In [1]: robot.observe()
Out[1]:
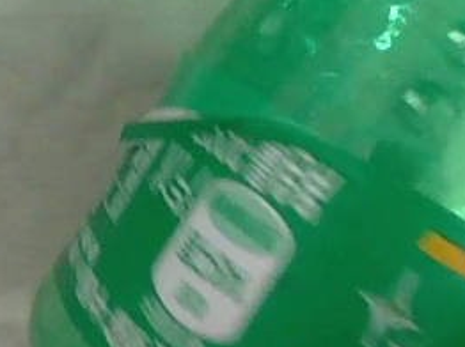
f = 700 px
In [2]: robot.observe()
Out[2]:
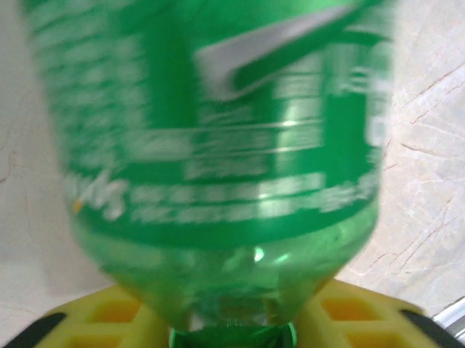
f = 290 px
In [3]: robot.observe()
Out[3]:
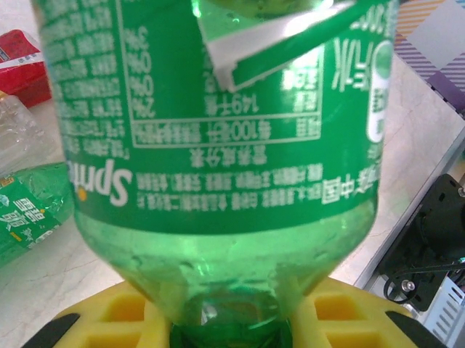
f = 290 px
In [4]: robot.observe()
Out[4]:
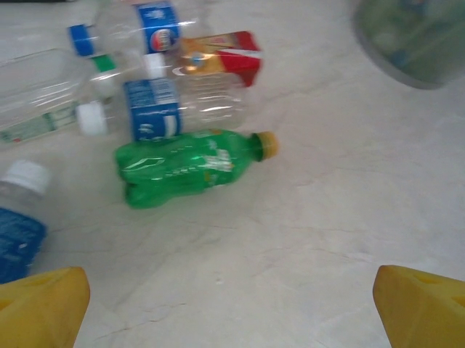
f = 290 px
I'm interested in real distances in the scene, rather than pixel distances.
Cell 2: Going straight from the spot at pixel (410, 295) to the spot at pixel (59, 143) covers 14.6 cm.
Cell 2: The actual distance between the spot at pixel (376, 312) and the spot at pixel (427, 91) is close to 7.8 cm.
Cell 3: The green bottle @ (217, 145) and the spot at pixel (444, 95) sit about 67.9 cm from each other.
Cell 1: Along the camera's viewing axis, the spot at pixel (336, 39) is 6.9 cm out.
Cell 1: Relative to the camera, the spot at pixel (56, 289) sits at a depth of 8.3 cm.
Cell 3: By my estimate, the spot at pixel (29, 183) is 22.3 cm from the camera.
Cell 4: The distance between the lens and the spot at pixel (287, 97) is 39.1 cm.
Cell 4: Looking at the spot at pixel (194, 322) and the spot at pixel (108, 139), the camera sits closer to the spot at pixel (194, 322).
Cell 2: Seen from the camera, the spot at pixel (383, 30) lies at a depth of 8.9 cm.
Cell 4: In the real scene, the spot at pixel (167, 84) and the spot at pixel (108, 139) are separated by 8.8 cm, point to point.
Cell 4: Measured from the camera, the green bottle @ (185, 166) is 24.7 cm away.
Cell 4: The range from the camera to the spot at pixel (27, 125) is 24.4 cm.
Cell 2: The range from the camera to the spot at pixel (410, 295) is 12.1 cm.
